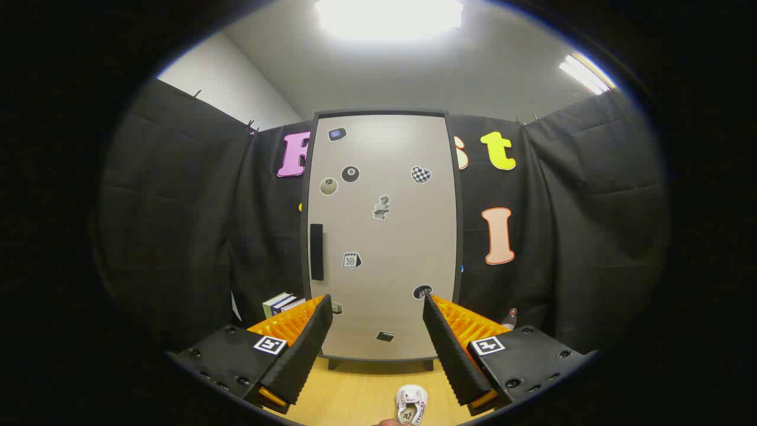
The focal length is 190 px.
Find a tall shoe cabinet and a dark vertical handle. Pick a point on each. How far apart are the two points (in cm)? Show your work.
Tall shoe cabinet: at (384, 236), depth ~ 44.6 cm
Dark vertical handle: at (317, 251), depth ~ 43.5 cm
Difference in the image plane ~ 16.5 cm
Depth difference = 44.6 - 43.5 = 1.1 cm
Total distance = sqrt(difference in the image plane**2 + depth difference**2) = sqrt(16.5**2 + 1.1**2) = 16.5 cm
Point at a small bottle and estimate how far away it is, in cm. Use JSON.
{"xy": [510, 318], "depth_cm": 67.8}
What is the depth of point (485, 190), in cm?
92.5
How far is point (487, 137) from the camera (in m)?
0.934
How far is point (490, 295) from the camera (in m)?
0.874
